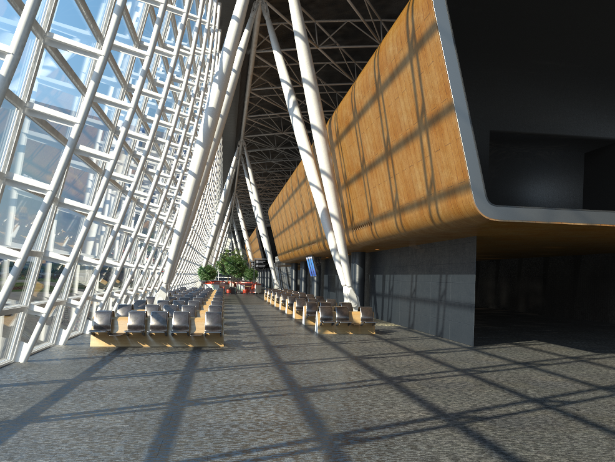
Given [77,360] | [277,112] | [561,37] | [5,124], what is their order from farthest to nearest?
[277,112] → [561,37] → [77,360] → [5,124]

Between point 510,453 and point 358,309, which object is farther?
point 358,309

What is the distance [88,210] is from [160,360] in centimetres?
340

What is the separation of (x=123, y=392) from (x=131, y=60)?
915cm

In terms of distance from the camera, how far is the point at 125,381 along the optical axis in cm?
905

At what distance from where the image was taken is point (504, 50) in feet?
53.2

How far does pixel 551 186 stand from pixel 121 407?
17.9 meters

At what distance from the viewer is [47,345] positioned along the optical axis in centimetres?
1315

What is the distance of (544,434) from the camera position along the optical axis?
20.7 feet

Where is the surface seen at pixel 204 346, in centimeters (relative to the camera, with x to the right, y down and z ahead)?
(-262, 292, 1376)

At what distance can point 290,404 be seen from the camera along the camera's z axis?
7615mm

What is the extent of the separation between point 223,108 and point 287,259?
71.1 ft

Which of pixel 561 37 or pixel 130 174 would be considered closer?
pixel 561 37

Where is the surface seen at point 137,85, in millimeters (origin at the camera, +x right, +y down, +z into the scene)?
(-3453, -2934, 11583)

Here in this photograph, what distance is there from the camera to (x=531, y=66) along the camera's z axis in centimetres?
1750

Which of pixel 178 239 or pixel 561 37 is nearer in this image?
pixel 561 37

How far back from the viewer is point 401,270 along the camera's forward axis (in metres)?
21.3

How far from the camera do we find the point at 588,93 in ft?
60.4

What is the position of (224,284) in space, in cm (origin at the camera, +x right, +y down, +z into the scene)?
(-835, 536, 5499)

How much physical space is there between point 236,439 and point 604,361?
10099mm

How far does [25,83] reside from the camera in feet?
28.4

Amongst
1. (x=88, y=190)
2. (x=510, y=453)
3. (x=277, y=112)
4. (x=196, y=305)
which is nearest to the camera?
(x=510, y=453)

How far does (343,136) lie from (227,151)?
3724 centimetres
